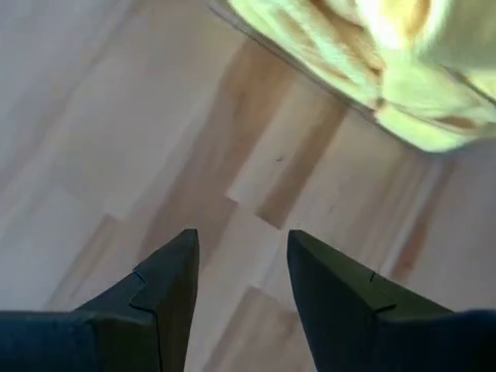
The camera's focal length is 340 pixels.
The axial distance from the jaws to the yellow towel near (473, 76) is 7.4 cm.
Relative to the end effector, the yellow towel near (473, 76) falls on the right.
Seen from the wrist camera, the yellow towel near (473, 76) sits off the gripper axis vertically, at 5.2 cm up.
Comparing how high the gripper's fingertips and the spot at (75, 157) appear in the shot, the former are lower.
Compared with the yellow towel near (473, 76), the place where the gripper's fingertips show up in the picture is lower.
